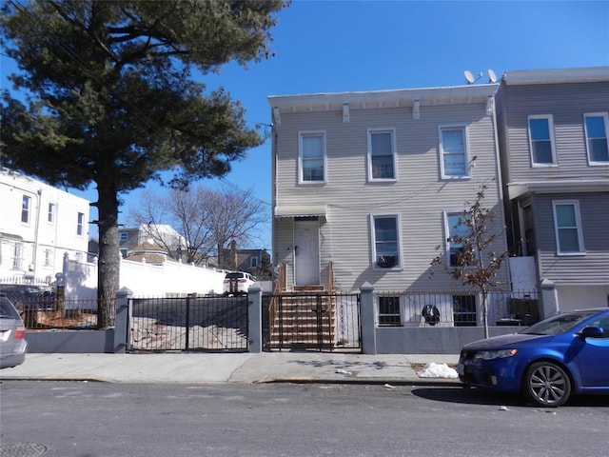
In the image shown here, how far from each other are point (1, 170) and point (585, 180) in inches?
758

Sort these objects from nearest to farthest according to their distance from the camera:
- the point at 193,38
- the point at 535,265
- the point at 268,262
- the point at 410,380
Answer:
the point at 410,380 < the point at 193,38 < the point at 535,265 < the point at 268,262

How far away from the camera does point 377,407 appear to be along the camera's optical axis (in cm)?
695

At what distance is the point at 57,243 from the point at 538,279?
26819 millimetres

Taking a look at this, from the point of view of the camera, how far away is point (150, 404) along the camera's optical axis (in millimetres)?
7188

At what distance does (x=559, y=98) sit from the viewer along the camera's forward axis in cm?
1694

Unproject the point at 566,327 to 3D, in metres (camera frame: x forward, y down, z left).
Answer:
(7.35, 1.53, -4.08)

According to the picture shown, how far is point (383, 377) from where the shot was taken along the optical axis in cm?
916

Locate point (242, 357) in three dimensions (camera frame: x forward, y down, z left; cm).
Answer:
(1152, 315, 152)

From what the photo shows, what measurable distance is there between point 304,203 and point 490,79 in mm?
8304

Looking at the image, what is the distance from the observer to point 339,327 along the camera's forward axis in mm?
14422

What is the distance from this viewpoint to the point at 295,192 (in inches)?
680

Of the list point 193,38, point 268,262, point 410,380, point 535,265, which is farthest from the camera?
point 268,262

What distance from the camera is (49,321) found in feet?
46.7

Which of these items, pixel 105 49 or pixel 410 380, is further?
pixel 105 49

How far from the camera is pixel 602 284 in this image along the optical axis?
15.6 meters

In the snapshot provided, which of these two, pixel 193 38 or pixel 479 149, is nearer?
pixel 193 38

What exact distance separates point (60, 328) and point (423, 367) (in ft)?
33.8

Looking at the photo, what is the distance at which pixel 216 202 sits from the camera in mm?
40656

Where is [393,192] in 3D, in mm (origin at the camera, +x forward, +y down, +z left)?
(17078, -1291, -3219)

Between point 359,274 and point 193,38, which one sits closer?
point 193,38

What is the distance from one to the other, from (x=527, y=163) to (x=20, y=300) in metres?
17.4

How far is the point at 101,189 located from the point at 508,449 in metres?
13.6
